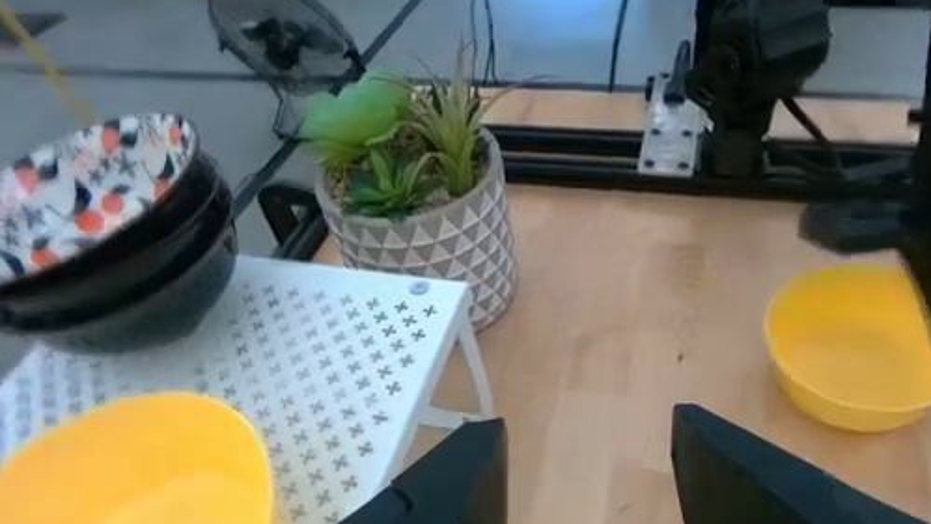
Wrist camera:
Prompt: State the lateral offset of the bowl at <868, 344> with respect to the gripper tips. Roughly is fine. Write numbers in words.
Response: Twenty-three centimetres right

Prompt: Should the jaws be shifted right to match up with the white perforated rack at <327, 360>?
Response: Nope

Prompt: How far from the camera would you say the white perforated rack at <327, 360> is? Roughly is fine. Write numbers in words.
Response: Thirty centimetres

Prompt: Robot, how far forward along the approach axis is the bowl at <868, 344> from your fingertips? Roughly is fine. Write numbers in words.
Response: Thirty centimetres

